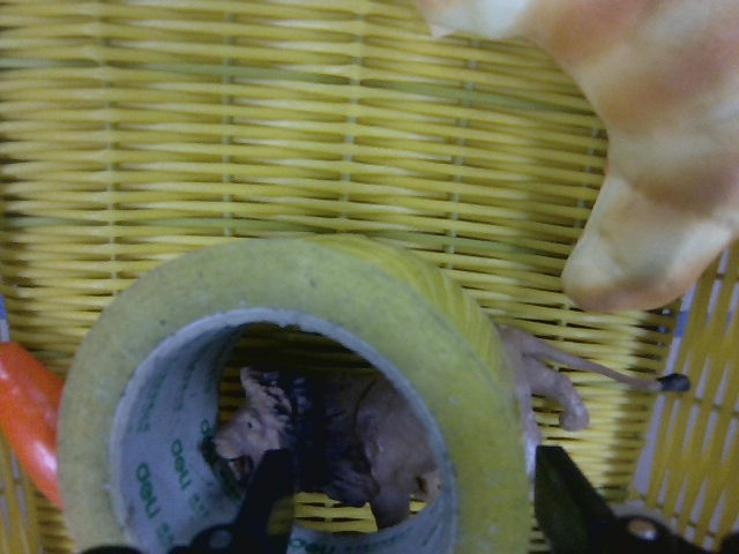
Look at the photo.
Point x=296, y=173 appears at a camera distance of 15.5 cm.
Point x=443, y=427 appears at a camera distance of 10.5 cm.
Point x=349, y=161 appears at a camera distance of 15.4 cm.
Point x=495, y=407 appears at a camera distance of 10.3 cm.
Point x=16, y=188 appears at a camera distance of 15.2 cm.
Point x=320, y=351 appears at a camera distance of 17.1 cm.
